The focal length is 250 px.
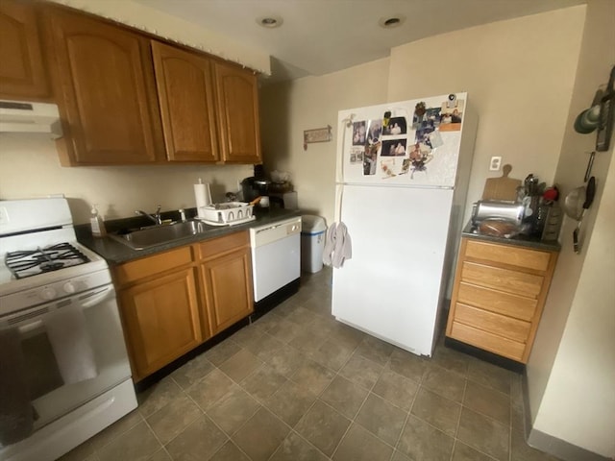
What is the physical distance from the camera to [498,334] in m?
1.65

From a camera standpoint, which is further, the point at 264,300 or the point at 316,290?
the point at 316,290

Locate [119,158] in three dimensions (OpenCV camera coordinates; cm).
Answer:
(-116, -44, 154)

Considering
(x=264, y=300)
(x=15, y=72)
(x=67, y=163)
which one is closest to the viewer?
(x=15, y=72)

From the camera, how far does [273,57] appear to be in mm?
2416

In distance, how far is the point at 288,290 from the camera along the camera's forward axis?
99.7 inches

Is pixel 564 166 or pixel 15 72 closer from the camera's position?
pixel 15 72

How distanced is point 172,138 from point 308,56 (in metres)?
1.54

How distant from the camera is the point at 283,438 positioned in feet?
4.18

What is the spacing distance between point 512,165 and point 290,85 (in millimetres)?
2578

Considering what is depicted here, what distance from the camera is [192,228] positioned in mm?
2051

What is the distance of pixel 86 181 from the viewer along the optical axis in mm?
1655

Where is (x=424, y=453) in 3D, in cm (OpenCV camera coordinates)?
(56, 108, 121)

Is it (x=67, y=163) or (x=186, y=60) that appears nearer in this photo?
(x=67, y=163)

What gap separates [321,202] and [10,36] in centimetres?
265

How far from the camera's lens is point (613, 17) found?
1221 mm

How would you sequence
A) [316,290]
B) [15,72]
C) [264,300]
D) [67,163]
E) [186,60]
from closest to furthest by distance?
[15,72]
[67,163]
[186,60]
[264,300]
[316,290]

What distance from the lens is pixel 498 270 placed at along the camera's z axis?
1573 mm

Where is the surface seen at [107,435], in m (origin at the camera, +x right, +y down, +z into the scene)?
(-1.04, 1.06, 1.29)

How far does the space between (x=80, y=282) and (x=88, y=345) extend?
0.29 metres

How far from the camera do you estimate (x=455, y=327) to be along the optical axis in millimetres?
1789

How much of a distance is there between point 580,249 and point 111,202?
106 inches

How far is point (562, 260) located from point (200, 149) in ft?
7.88
